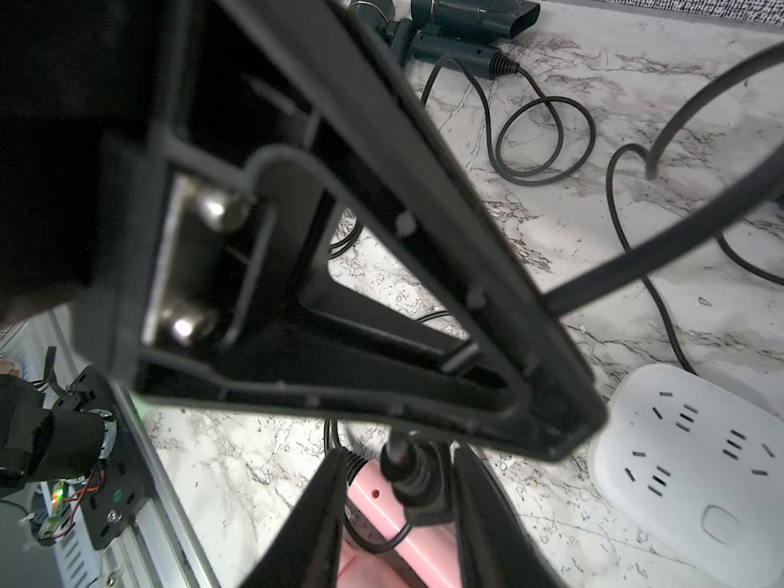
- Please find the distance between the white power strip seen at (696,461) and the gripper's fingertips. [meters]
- 0.227 m.
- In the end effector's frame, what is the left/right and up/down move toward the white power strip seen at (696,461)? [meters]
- 0.185 m to the right and 0.104 m down.
